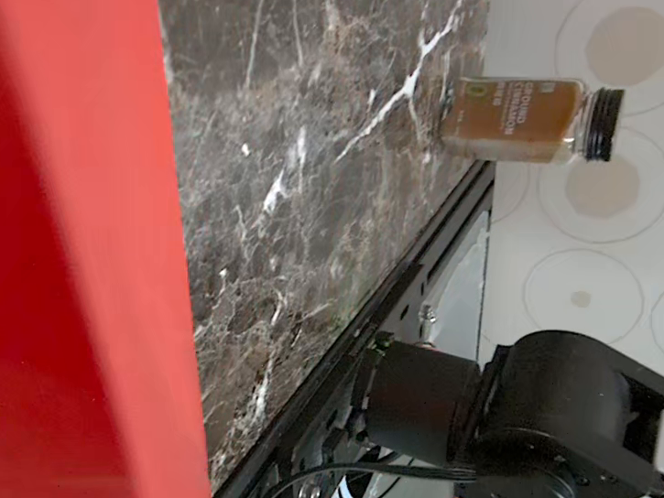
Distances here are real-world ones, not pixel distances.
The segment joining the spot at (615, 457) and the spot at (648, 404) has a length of 2 inches.
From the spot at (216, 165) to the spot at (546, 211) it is 19 inches.
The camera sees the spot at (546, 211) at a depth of 25 inches.
